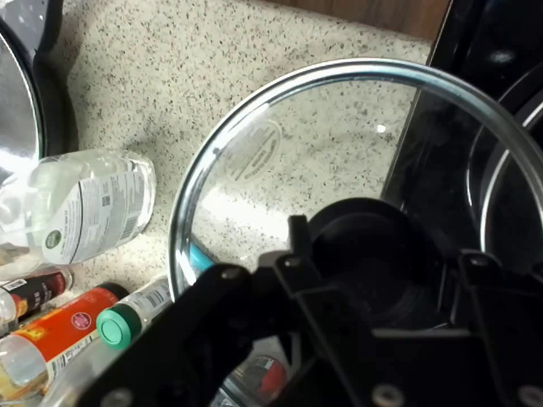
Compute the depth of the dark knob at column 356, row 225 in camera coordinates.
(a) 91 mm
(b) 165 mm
b

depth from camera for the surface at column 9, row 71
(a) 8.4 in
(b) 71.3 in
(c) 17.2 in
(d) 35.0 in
c

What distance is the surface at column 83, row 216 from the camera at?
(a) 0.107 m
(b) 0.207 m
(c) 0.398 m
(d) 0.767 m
c

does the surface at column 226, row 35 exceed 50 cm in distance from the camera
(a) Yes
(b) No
b

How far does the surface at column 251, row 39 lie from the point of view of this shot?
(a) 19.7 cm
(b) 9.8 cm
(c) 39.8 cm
c

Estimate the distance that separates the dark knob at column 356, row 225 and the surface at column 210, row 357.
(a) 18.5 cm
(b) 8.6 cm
b

